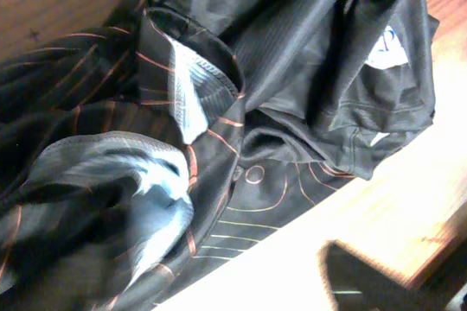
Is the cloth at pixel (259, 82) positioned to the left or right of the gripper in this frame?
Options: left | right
right
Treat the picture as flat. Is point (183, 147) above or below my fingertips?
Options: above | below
above
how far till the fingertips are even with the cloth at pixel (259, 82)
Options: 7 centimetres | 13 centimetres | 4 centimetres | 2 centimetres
13 centimetres
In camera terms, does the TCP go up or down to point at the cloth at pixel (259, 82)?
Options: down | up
up
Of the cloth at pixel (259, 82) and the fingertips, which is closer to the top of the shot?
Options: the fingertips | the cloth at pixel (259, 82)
the cloth at pixel (259, 82)
